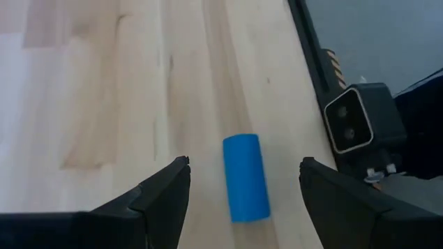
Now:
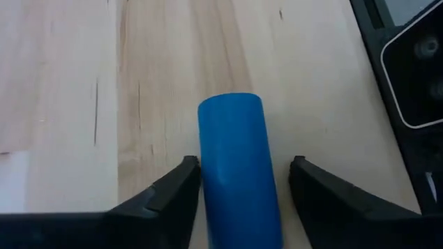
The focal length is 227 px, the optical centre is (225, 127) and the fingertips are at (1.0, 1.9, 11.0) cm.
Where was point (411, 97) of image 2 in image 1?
[338, 137]
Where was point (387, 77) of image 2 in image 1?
[328, 124]
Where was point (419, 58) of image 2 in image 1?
[340, 116]
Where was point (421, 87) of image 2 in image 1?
[341, 132]
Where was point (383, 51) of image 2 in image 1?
[326, 108]
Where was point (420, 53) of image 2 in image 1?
[341, 113]
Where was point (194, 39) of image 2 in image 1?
[215, 97]
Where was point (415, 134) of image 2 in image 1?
[342, 157]
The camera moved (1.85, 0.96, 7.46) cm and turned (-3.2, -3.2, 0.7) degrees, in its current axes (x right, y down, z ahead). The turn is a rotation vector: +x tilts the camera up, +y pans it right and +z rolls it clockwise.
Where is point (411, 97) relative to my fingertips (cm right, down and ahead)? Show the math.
In image 1: (338, 137)
Lens distortion: small
With the camera's turn undone = (338, 137) rotated by (3.2, 3.2, -0.7) degrees = (354, 123)
Shift in x = 354 − 411 = -57 px
Pixels from centre = 354 − 225 = 129 px
Depth = (focal length × move right − pixels from centre × move ahead) / shift = (227 × 1.85 − 129 × 7.46) / (-57) = (419.95 − 962.34) / (-57) = -542.39 / (-57) = 9.5 cm
Right of the camera = (x − centre x) × depth / focal length = (411 − 225) × 9.5 / 227 = 7.8 cm
Down from the camera = (y − centre y) × depth / focal length = (97 − 127) × 9.5 / 227 = -1.3 cm
Offset = (right, down, depth) − fingertips = (7.8, -1.3, 9.5) − (1.0, 1.9, 11.0) = (6.8, -3.2, -1.5) cm
Between the fingers? no
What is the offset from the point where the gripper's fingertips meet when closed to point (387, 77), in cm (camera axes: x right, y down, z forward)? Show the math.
In image 1: (328, 124)
Lens distortion: small
With the camera's turn undone = (328, 124) rotated by (3.2, 3.2, -0.7) degrees = (344, 110)
Shift in x = 344 − 387 = -43 px
Pixels from centre = 344 − 225 = 119 px
Depth = (focal length × move right − pixels from centre × move ahead) / shift = (227 × 1.85 − 119 × 7.46) / (-43) = (419.95 − 887.74) / (-43) = -467.79 / (-43) = 10.9 cm
Right of the camera = (x − centre x) × depth / focal length = (387 − 225) × 10.9 / 227 = 7.8 cm
Down from the camera = (y − centre y) × depth / focal length = (77 − 127) × 10.9 / 227 = -2.4 cm
Offset = (right, down, depth) − fingertips = (7.8, -2.4, 10.9) − (1.0, 1.9, 11.0) = (6.8, -4.3, -0.1) cm
Between the fingers? no
